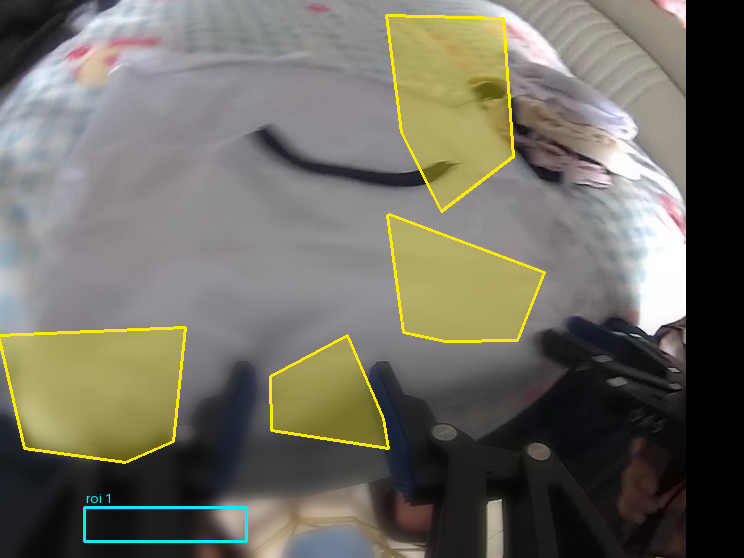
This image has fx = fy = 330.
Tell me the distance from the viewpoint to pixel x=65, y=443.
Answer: 3.4 inches
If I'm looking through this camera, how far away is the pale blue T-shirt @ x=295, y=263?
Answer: 6.5 inches
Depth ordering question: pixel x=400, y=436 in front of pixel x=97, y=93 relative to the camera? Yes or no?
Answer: Yes
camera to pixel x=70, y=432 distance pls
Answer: 3.5 inches
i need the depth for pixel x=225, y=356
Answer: 5.1 inches
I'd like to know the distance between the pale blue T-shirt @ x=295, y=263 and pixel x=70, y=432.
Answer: 5.3 inches
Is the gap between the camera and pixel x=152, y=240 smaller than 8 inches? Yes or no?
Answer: Yes
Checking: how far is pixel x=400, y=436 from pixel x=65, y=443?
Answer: 5.2 inches
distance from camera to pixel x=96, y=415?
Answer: 3.8 inches
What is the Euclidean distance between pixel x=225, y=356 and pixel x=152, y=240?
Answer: 2.9 inches
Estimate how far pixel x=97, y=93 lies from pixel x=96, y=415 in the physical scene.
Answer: 9.9 inches
